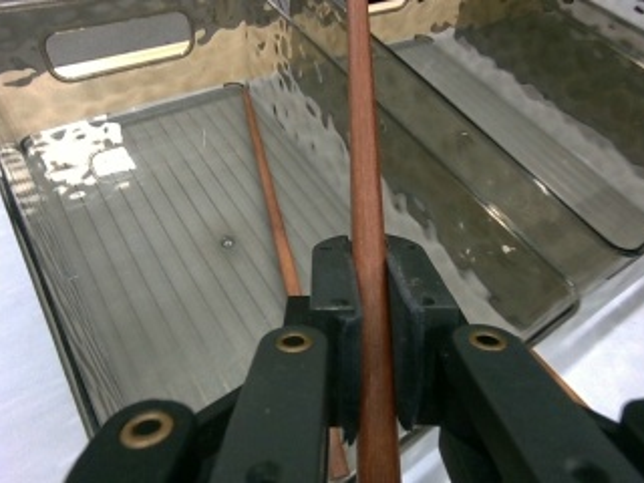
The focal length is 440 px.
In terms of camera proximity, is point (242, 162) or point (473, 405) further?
point (242, 162)

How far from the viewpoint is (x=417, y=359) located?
0.253 ft

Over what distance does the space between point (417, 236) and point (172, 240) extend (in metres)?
0.128

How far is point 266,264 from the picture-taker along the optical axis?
0.231 meters

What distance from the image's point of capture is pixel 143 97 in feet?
0.955

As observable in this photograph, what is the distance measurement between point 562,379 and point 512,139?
18.8cm

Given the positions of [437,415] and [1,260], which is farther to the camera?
[1,260]

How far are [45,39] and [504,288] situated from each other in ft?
0.895

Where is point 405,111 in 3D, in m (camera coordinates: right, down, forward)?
(0.046, -0.071, 0.239)

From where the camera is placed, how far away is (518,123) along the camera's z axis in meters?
0.336

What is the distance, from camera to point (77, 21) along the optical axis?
0.808 feet

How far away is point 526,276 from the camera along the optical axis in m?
0.169

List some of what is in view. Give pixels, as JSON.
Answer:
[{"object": "reddish-brown chopstick", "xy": [365, 202]}]

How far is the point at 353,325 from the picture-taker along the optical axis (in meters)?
0.079

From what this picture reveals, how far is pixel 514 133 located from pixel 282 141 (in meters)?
0.177

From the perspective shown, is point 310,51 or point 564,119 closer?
point 310,51

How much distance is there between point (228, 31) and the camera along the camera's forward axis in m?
0.288

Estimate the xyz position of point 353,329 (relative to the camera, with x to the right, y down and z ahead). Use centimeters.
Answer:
(0.6, 1.6, 7.9)
